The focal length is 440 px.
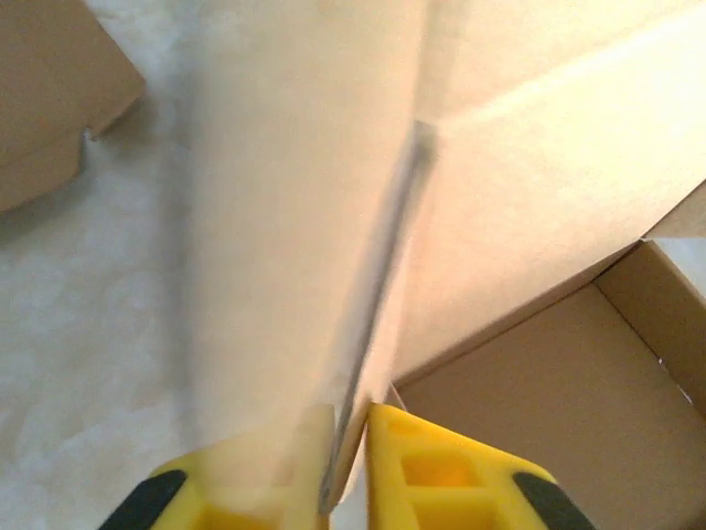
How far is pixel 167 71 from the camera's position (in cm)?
29.8

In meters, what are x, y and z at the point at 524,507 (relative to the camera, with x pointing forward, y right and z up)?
(0.056, 0.023, -0.031)

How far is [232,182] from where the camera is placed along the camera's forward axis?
0.273 metres

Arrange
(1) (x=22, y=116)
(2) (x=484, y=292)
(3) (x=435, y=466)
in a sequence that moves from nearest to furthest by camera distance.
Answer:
(3) (x=435, y=466)
(2) (x=484, y=292)
(1) (x=22, y=116)

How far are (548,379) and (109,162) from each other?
293mm

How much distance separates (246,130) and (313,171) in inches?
2.12

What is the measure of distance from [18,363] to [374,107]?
0.863ft

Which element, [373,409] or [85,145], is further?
[85,145]

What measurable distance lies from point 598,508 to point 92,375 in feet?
0.891

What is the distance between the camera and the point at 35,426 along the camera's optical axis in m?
0.221

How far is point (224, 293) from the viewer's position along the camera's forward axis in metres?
0.250

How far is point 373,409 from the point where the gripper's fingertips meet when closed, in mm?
10

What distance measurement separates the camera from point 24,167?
259 millimetres

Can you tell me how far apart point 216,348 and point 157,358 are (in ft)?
0.106

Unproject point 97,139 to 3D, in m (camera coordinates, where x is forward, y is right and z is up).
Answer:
(0.276, -0.159, 0.083)

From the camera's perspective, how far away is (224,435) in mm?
226

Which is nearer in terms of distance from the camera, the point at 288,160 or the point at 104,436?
the point at 104,436

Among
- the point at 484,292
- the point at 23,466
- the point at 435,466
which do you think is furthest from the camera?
the point at 23,466

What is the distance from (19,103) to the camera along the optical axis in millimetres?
277

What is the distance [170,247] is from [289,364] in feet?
0.326

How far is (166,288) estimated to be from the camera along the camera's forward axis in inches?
9.79

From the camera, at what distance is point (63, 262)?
250mm

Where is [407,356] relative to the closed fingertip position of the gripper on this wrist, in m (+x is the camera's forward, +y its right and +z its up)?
(0.078, 0.024, 0.000)

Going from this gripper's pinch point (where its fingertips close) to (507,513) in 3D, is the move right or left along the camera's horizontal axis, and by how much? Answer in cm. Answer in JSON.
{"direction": "right", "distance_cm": 2.0}

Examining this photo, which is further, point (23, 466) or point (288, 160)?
point (288, 160)

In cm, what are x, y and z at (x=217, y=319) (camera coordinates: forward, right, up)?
(24.5, -7.2, -2.9)

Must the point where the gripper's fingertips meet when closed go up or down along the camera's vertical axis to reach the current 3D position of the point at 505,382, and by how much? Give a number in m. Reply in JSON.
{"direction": "down", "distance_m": 0.028}
